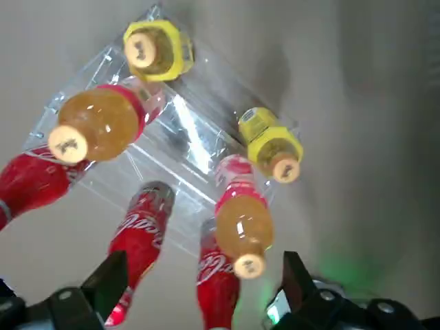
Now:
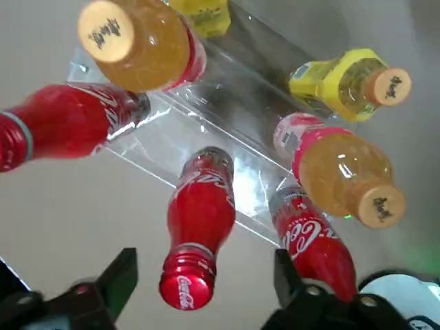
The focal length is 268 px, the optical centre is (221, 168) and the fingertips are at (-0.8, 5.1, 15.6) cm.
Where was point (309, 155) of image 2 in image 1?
[223, 207]
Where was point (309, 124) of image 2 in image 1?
[238, 173]
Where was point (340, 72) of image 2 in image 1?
[260, 144]
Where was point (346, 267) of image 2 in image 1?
[232, 296]
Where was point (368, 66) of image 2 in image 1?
[279, 145]
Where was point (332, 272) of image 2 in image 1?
[219, 300]
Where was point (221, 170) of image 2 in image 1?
[157, 212]
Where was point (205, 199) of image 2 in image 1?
[135, 244]
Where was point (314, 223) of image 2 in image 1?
[221, 258]
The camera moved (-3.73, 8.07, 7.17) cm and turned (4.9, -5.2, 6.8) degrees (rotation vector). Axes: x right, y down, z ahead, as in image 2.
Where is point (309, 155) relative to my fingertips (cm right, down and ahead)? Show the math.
In image 1: (223, 207)
Lens distortion: small
Without the rotation = (223, 207) rotated by (-4.9, 5.2, -6.8) degrees = (254, 229)
Parallax in y = 229 - 155 = 74 px
Pixels from centre = 229 - 168 = 61 px
Depth = (focal length · move down - pixels from centre · move ahead) / parallax = (268 · 8.07 - 61 · 7.17) / 74 = (2162.76 - 437.37) / 74 = 1725.39 / 74 = 23.3 cm
Right of the camera = (x - centre x) · depth / focal length = (309 - 221) · 23.3 / 268 = 7.7 cm
Down from the camera = (y - centre y) · depth / focal length = (155 - 168) · 23.3 / 268 = -1.1 cm
Offset = (right, down, depth) - fingertips = (7.7, -1.1, 23.3) - (-0.8, 5.1, 15.6) = (8.5, -6.2, 7.7) cm
Between the fingers? no
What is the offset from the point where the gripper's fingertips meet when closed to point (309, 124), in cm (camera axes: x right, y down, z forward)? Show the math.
In image 1: (238, 173)
Lens distortion: small
Without the rotation = (238, 173) rotated by (-4.9, 5.2, -6.8) degrees = (265, 193)
Parallax in y = 193 - 124 = 69 px
Pixels from centre = 193 - 168 = 25 px
Depth = (focal length · move down - pixels from centre · move ahead) / parallax = (268 · 8.07 - 25 · 7.17) / 69 = (2162.76 - 179.25) / 69 = 1983.51 / 69 = 28.7 cm
Right of the camera = (x - centre x) · depth / focal length = (309 - 221) · 28.7 / 268 = 9.4 cm
Down from the camera = (y - centre y) · depth / focal length = (124 - 168) · 28.7 / 268 = -4.7 cm
Offset = (right, down, depth) - fingertips = (9.4, -4.7, 28.7) - (-0.8, 5.1, 15.6) = (10.2, -9.8, 13.1) cm
Between the fingers? no
